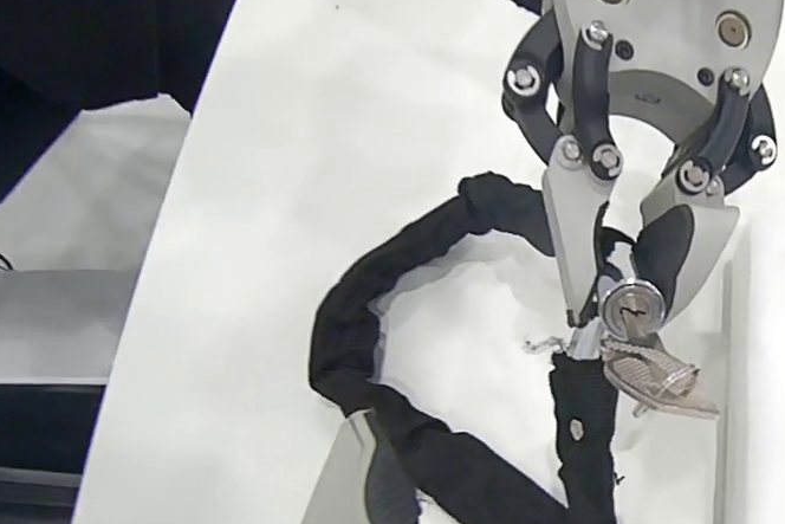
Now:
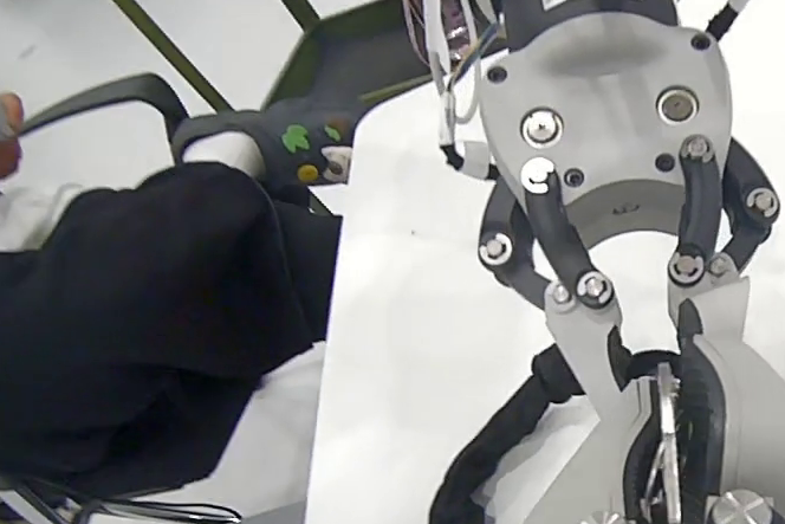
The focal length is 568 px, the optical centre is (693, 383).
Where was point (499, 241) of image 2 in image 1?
[529, 74]
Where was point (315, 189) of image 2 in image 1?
out of view
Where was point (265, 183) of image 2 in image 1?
out of view
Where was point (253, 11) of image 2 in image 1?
out of view
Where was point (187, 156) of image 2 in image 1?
out of view
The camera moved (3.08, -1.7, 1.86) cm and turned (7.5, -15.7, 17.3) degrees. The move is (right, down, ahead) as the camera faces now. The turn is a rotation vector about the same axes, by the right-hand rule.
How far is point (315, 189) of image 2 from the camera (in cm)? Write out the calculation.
Same point in image 1: out of view, so can't triangulate
Estimated depth ≈ 71.4 cm
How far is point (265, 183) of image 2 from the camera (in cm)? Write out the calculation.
Same point in image 1: out of view, so can't triangulate
Estimated depth ≈ 64.8 cm
